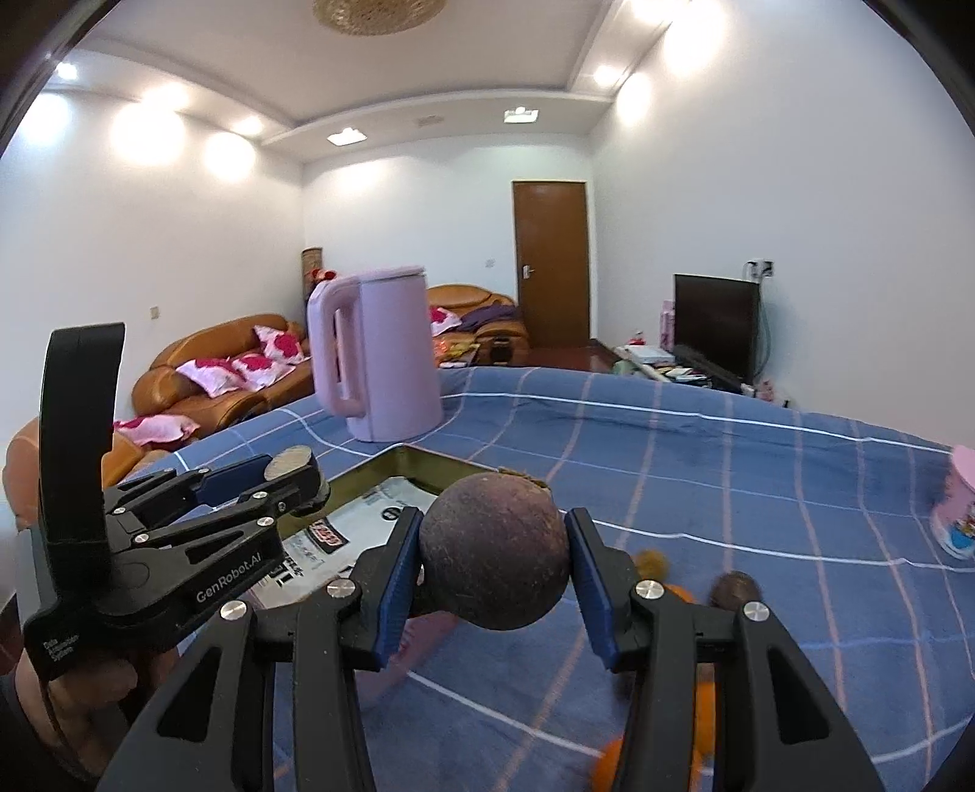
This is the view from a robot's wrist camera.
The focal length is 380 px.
Jaw opening for the dark purple round fruit seen at 492,537, in centimeters? Format: JSON

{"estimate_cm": 4.1}

Would you say the dark purple round fruit seen at 492,537 or the pink kettle is farther from the camera? Format: JSON

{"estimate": "pink kettle"}

